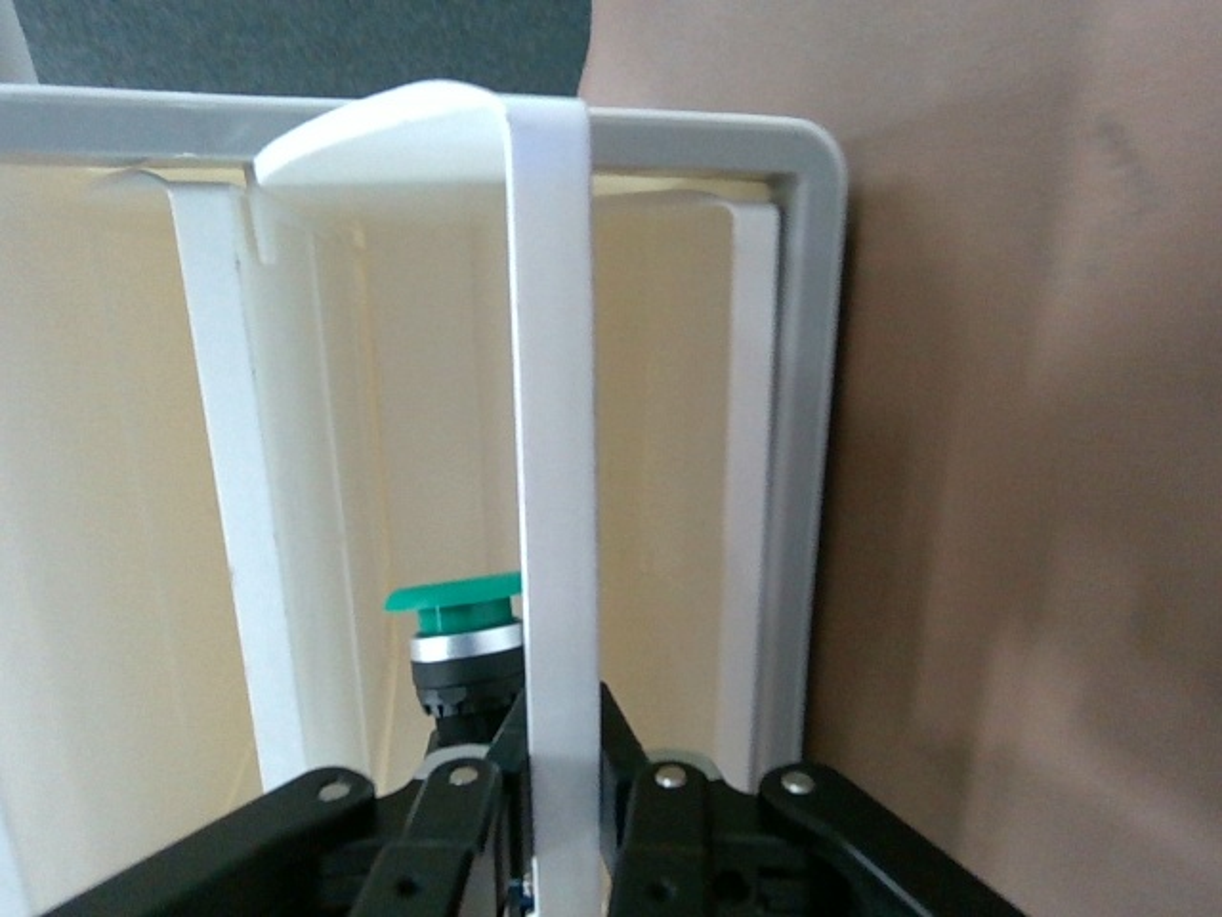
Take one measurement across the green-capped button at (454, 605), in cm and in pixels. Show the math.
True size ≈ 1.3 cm
Endpoints: (451, 580), (459, 633)
Apparent size = sqrt((459 - 451)^2 + (633 - 580)^2) = 54 px
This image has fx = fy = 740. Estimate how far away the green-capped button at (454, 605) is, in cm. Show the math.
Depth = focal length * true size / apparent size = 740 * 1.3 / 54 = 17.8 cm
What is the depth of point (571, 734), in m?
0.123
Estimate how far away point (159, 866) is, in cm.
9.6
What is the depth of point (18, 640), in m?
0.209
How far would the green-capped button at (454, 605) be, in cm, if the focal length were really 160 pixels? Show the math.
Depth = focal length * true size / apparent size = 160 * 1.3 / 54 = 3.9 cm
